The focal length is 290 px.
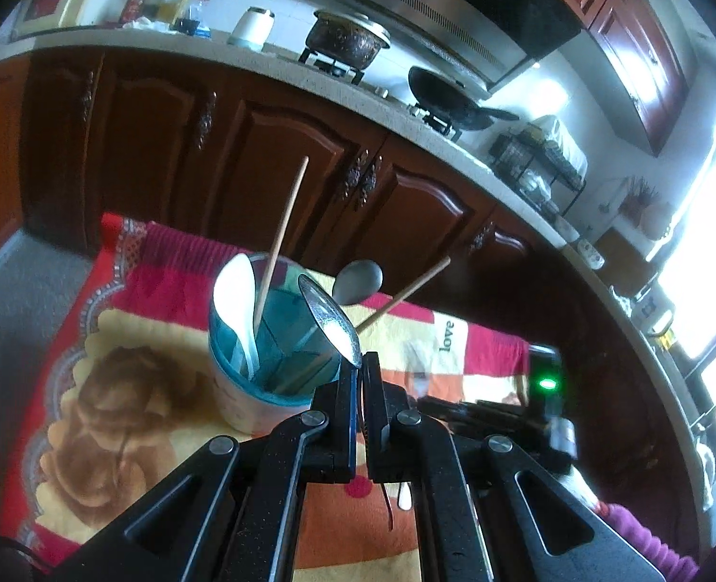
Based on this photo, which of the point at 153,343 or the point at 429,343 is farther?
the point at 429,343

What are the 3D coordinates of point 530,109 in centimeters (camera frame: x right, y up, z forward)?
(82.7, 86.7, 102.8)

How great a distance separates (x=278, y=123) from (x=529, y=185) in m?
1.09

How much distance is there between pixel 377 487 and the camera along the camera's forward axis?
10.96 inches

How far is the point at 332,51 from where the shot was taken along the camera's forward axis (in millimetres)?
609

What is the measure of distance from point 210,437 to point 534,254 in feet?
3.62

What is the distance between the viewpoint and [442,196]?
2.506ft

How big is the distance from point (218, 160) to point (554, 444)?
2.652ft

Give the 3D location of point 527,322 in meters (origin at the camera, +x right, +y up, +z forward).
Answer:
(0.660, -0.123, 1.005)

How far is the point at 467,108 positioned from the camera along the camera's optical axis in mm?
712

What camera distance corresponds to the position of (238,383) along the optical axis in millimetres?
179

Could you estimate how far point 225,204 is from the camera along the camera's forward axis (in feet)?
2.31

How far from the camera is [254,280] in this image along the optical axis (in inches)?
9.20

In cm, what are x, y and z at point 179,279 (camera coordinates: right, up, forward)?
(-22.3, 1.4, 32.0)

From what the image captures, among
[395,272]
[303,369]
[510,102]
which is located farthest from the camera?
[510,102]

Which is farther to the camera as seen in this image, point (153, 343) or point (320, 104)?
point (320, 104)

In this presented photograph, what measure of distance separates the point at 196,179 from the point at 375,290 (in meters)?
0.64

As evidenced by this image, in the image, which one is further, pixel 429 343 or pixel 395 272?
pixel 395 272

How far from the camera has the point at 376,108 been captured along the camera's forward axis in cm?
56.9

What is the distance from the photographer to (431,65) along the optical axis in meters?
0.93

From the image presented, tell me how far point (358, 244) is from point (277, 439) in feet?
2.61

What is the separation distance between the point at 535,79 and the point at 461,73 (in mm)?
411

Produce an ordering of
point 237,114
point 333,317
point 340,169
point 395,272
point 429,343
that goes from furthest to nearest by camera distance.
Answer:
point 395,272 → point 340,169 → point 237,114 → point 429,343 → point 333,317
